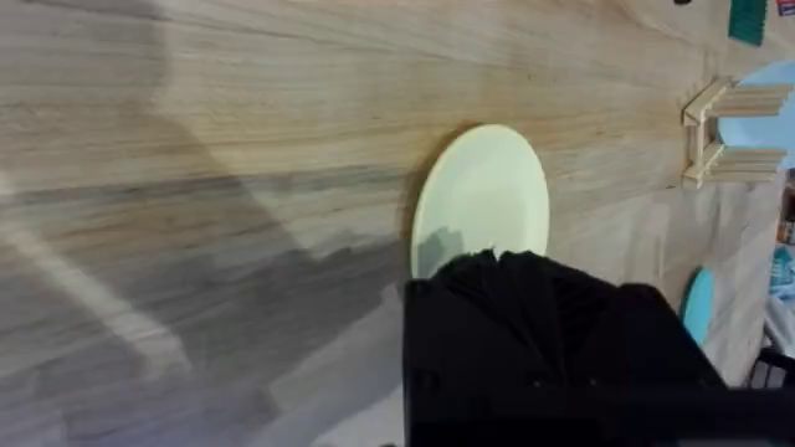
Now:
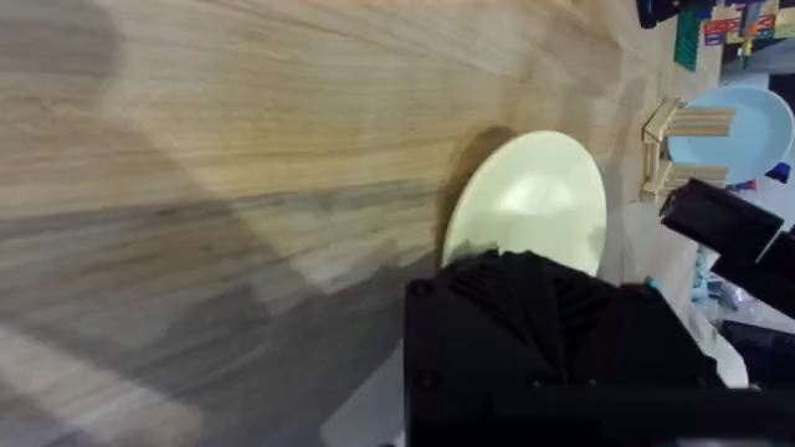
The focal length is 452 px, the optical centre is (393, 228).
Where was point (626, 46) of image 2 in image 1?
[653, 25]
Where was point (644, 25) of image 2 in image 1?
[678, 1]
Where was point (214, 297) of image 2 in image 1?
[177, 260]
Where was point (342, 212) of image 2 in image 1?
[301, 193]
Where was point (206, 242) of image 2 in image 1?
[169, 216]
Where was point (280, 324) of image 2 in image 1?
[241, 287]
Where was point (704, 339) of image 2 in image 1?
[791, 340]
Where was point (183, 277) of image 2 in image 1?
[149, 243]
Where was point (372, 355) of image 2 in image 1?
[338, 321]
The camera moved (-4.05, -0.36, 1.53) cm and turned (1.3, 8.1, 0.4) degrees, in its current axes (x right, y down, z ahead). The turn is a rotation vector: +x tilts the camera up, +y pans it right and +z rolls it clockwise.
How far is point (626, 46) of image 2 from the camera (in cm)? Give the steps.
Match in image 1: (653, 25)
Lens distortion: small
Corrected for the turn = (653, 25) rotated by (-1.3, -8.1, -0.4) degrees = (571, 49)
Shift in x = 571 - 626 = -55 px
Pixels from centre = 571 - 393 = 178 px
Depth = (focal length * move right - pixels from centre * move ahead) / shift = (452 * (-4.05) - 178 * 1.53) / (-55) = (-1830.6 - 272.34) / (-55) = -2102.94 / (-55) = 38.2 cm
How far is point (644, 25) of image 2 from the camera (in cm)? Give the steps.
Match in image 1: (678, 1)
Lens distortion: small
Corrected for the turn = (678, 1) rotated by (-1.3, -8.1, -0.4) degrees = (592, 28)
Shift in x = 592 - 644 = -52 px
Pixels from centre = 592 - 393 = 199 px
Depth = (focal length * move right - pixels from centre * move ahead) / shift = (452 * (-4.05) - 199 * 1.53) / (-52) = (-1830.6 - 304.47) / (-52) = -2135.07 / (-52) = 41.1 cm
